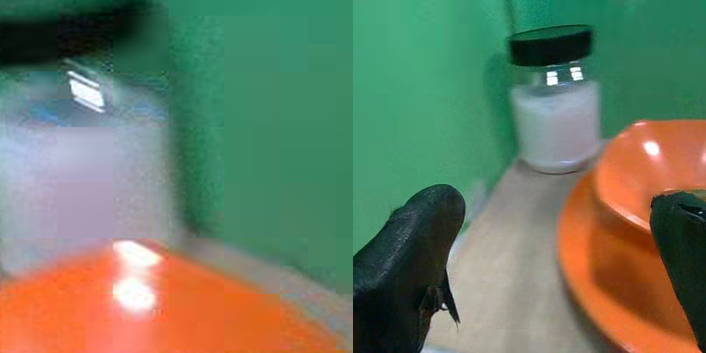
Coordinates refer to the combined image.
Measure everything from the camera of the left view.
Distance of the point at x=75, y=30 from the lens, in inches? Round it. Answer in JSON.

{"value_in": 12}

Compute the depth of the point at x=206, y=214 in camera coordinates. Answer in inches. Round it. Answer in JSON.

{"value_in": 16}

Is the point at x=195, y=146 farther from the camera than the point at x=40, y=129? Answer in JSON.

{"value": true}

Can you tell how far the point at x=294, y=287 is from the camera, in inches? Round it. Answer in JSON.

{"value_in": 15}

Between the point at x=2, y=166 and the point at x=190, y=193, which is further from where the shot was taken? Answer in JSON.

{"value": "point at x=190, y=193"}

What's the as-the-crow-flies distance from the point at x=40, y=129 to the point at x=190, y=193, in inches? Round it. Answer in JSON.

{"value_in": 4}

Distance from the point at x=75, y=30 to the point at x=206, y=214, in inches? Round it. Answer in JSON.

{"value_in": 6}

